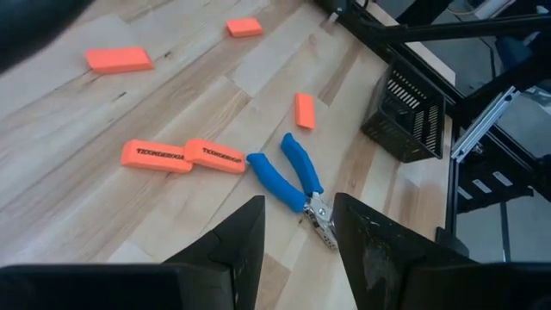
<question>How far is the fingertip position from the orange stub near (150, 155)? (Unit: inches) Roughly is fine.</question>
<answer>7 inches</answer>
